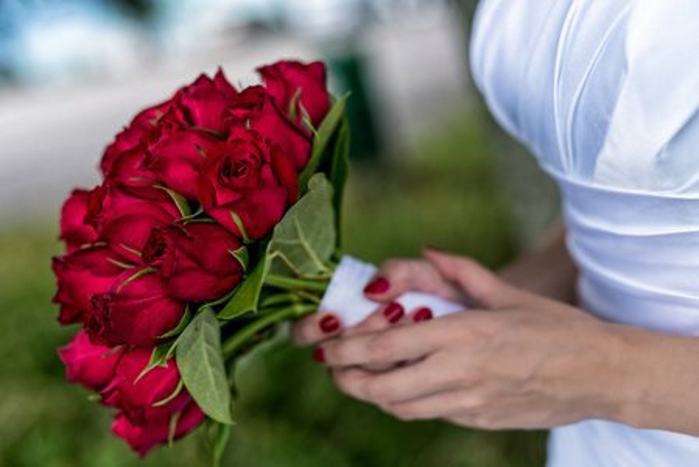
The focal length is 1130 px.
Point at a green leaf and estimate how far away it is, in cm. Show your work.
Pixel: (340, 170)
Edges: (338, 246), (344, 115)
Apparent size = √((344 - 338)² + (246 - 115)²) = 131 px
Real size ≈ 7.4 cm
Distance from the camera = focal length · real size / apparent size = 1130 · 7.4 / 131 = 63.8 cm
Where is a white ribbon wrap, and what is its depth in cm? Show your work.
Pixel: (360, 305)
Edges: (327, 288), (463, 308)
Apparent size = √((463 - 327)² + (308 - 288)²) = 137 px
Real size ≈ 8.2 cm
Distance from the camera = focal length · real size / apparent size = 1130 · 8.2 / 137 = 67.6 cm
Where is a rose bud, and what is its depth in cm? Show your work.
Pixel: (246, 184)
Edges: (240, 129), (254, 238)
Apparent size = √((254 - 240)² + (238 - 129)²) = 110 px
Real size ≈ 5.4 cm
Distance from the camera = focal length · real size / apparent size = 1130 · 5.4 / 110 = 55.5 cm
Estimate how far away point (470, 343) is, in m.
0.62
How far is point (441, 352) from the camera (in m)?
0.63
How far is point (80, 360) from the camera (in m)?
0.60
